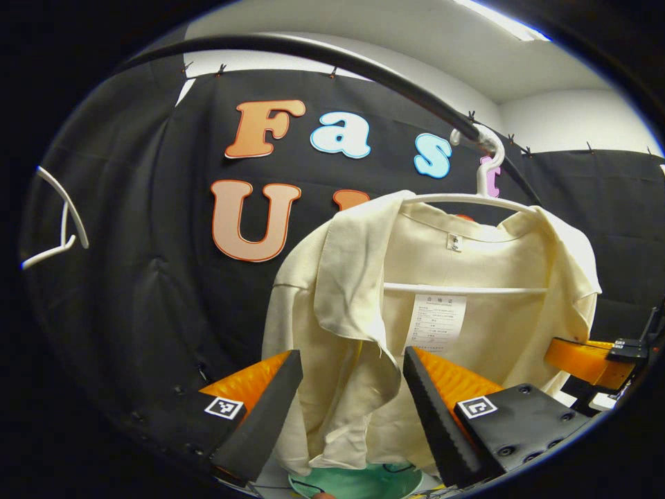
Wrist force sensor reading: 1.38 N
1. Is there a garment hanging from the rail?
Yes, a garment is hanging from the rail.
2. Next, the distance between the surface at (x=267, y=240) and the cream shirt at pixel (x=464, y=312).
approx. 740 millimeters
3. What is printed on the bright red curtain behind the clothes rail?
The curtain behind the rail is black, not red, and it has separate colourful letters on it.
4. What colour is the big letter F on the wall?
The letter F is orange.
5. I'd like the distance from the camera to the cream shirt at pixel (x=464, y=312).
approx. 189 millimeters
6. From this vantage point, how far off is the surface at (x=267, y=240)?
approx. 814 millimeters
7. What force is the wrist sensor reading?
1.38 N
